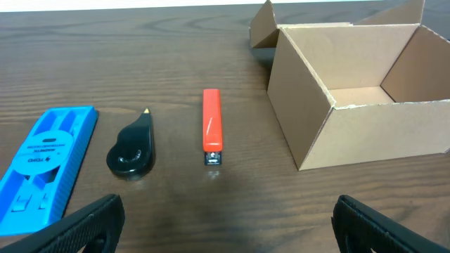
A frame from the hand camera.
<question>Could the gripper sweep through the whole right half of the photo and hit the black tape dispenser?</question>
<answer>no</answer>
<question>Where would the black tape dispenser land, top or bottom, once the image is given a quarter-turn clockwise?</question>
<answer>top</answer>
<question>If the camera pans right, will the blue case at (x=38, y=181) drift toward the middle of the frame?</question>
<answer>no</answer>
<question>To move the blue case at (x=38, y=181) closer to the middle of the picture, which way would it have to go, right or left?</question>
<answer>right</answer>
